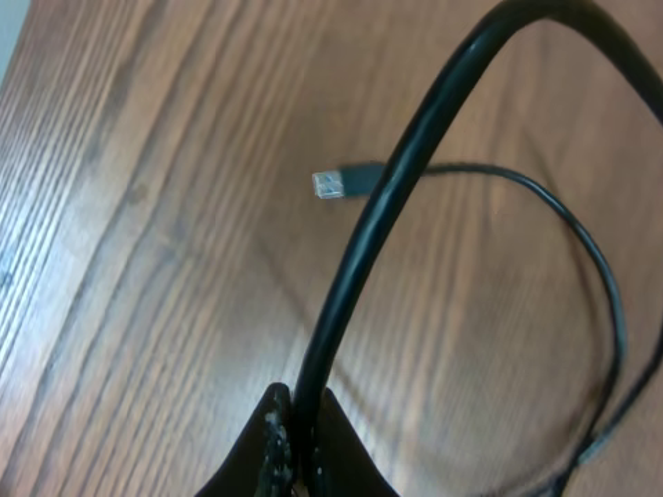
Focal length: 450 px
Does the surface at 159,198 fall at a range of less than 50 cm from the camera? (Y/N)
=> Y
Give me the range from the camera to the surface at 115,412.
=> Around 22.3 cm.
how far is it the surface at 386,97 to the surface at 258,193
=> I'd say 8.7 cm.
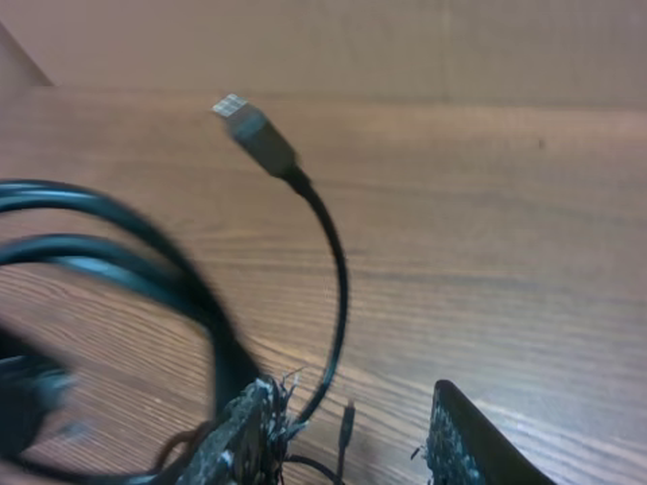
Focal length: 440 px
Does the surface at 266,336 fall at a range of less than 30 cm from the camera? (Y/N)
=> N
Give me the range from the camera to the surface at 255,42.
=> Around 63.3 cm.
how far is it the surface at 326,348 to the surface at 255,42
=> I'd say 45.7 cm.
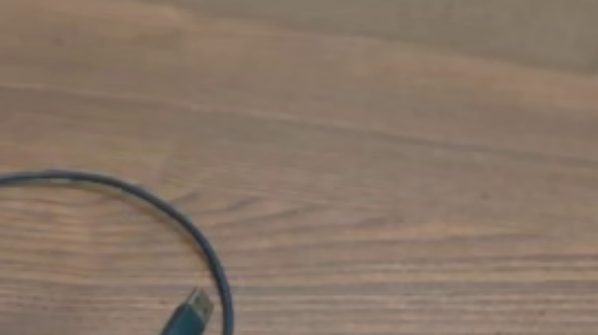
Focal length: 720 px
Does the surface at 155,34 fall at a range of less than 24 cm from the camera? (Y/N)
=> N
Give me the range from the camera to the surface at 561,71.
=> Around 62.5 cm.
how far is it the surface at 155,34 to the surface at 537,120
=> I'd say 30.2 cm.
